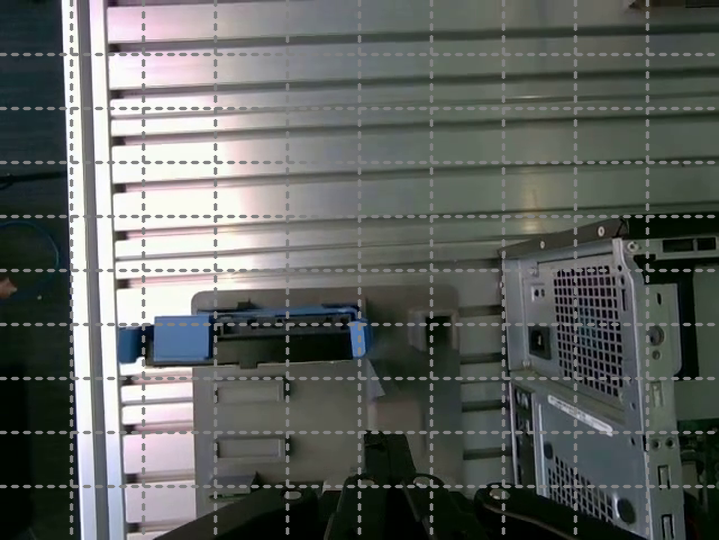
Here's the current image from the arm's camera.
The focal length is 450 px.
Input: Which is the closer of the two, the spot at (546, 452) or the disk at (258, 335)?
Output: Should be the disk at (258, 335).
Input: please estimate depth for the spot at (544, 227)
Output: The spot at (544, 227) sits about 14.9 inches away.
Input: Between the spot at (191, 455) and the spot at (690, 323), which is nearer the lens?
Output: the spot at (690, 323)
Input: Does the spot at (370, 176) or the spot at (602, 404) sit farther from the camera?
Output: The more distant is the spot at (370, 176).
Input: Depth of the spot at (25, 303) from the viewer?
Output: Looks like 45.0 inches.
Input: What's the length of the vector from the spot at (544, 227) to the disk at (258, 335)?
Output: I get 10.7 inches.
